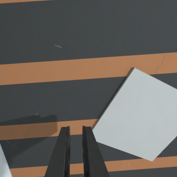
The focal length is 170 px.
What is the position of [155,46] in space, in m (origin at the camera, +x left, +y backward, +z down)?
(-0.044, -0.112, -0.028)

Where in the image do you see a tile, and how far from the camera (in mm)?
(143, 116), 135 mm

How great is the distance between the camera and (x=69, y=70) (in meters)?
0.12

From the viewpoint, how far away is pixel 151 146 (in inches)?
5.95

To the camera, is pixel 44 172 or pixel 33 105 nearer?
pixel 33 105

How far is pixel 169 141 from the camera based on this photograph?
15.0cm

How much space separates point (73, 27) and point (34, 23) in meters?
0.02

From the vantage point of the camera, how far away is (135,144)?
0.15 meters

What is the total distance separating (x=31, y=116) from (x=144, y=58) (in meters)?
0.09

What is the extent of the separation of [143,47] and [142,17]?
0.02 meters

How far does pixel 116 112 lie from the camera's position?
131 millimetres

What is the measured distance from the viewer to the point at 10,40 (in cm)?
10.3

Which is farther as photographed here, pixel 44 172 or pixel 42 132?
pixel 44 172

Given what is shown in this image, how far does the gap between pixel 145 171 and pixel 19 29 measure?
16.8 cm

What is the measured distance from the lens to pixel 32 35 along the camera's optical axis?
0.10 meters

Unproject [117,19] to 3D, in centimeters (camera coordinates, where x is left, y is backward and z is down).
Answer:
(-1.7, -10.3, -4.2)

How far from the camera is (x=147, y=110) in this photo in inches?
5.23
